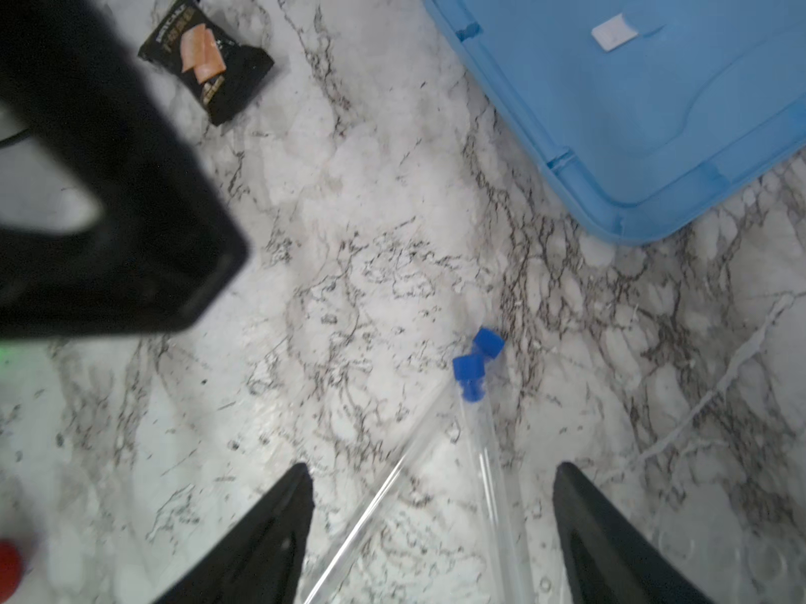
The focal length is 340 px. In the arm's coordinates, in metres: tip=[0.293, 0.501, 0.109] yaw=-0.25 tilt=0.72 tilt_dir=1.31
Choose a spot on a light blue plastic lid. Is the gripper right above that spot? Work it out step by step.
Light blue plastic lid: at (699, 104)
Spot straight below the gripper: (430, 433)
Offset right in the picture ~ 0.172 m
Offset up in the picture ~ 0.184 m
Picture right, in the arm's axes = (cos(yaw), sin(yaw)) = (cos(-0.25), sin(-0.25)) = (0.969, -0.247)
Picture up, in the arm's axes = (-sin(yaw), cos(yaw)) = (0.247, 0.969)
Move = offset right * picture right + offset up * picture up = 0.172 * (0.969, -0.247) + 0.184 * (0.247, 0.969) = (0.212, 0.136) m
Target = tip + move = (0.293, 0.501) + (0.212, 0.136) = (0.505, 0.637) m
Length of the move = sqrt(0.212**2 + 0.136**2) = 0.252 m
Lined up (within 0.02 m)? 0.252 >= 0.02, so no
